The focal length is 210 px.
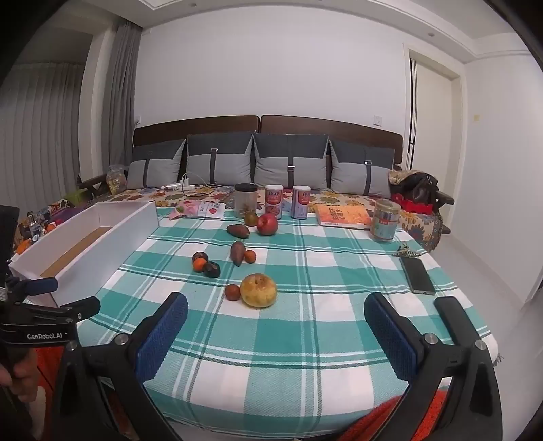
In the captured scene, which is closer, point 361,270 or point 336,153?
point 361,270

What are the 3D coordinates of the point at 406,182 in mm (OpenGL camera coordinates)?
(982, 377, -1310)

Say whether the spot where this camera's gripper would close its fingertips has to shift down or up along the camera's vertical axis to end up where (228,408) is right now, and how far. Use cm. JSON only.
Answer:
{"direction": "down", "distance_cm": 18.8}

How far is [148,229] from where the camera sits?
59.1 centimetres

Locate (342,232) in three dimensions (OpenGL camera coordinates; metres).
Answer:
(0.230, 0.003, -0.683)

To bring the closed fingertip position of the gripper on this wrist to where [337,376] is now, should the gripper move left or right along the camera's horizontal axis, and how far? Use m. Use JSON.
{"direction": "right", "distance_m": 0.089}

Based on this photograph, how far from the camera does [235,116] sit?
5.016 feet

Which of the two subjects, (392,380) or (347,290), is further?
(347,290)

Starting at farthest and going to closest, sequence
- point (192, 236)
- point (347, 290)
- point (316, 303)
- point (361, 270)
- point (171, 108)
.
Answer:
point (171, 108) > point (192, 236) > point (361, 270) > point (347, 290) > point (316, 303)

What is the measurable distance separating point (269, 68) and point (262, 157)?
880 mm

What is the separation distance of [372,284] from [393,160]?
148.1 cm

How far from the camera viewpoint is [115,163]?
1513 mm

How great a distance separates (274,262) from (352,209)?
18.02 inches

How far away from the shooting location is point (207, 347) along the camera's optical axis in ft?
0.914

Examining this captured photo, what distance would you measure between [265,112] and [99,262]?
5.436 ft

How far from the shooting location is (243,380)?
0.232 meters

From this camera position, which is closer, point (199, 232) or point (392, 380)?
point (392, 380)

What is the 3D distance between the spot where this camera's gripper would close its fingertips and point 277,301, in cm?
27.5

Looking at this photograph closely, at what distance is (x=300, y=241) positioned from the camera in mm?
616

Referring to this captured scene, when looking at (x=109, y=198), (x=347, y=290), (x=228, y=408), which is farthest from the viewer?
(x=109, y=198)

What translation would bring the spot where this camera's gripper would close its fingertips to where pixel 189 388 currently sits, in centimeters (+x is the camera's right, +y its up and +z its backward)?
(-11.7, -17.4, -7.9)

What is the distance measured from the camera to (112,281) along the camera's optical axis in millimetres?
381

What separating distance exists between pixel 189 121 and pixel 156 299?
5.572 ft

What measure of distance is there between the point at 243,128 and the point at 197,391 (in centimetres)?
171.8

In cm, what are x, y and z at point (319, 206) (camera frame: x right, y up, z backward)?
(17.8, 10.8, -82.0)

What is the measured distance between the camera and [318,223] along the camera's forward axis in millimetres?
744

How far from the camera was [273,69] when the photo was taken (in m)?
1.405
